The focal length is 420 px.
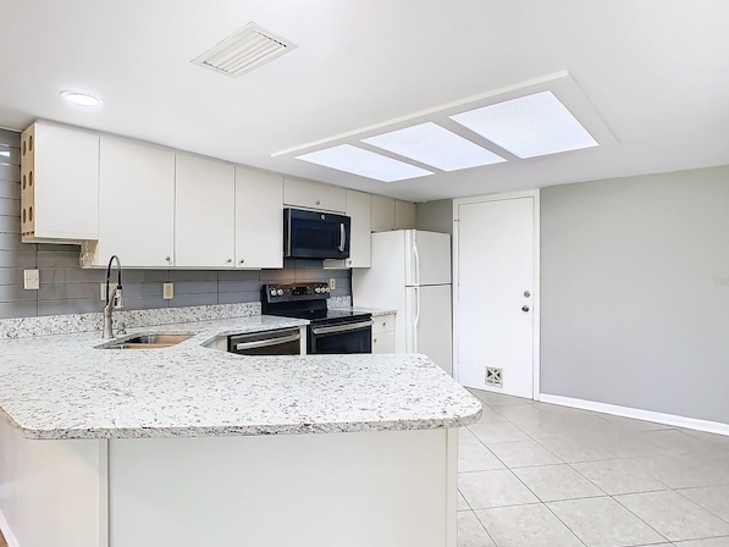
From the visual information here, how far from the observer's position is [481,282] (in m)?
4.54

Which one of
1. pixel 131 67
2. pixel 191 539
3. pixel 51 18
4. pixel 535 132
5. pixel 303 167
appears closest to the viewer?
pixel 191 539

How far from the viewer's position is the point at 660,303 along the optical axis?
3.52 metres

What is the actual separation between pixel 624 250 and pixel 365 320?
238cm

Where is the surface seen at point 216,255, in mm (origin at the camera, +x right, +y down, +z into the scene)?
(-1081, -128, 3102)

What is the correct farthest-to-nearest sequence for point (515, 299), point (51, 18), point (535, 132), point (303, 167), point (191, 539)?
point (515, 299), point (303, 167), point (535, 132), point (51, 18), point (191, 539)

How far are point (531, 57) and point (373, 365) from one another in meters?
1.34

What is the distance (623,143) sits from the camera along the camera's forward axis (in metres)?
2.70

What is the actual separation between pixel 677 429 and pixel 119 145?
15.0 ft

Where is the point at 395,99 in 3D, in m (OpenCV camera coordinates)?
(0.15, -0.84, 2.05)

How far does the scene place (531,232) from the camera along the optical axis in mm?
4202

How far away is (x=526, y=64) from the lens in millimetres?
1689

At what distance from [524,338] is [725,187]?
2035 mm

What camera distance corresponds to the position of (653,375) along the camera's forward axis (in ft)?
11.6

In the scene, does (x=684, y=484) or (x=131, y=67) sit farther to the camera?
(x=684, y=484)

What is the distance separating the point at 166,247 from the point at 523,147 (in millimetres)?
2436

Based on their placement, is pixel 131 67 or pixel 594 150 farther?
pixel 594 150

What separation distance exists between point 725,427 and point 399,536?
3.40 meters

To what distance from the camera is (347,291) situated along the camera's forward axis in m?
4.64

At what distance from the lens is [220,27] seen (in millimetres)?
1451

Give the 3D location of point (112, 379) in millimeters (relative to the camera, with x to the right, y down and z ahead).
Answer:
(-885, 373, 1488)

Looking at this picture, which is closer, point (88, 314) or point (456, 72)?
point (456, 72)

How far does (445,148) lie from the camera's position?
280 cm
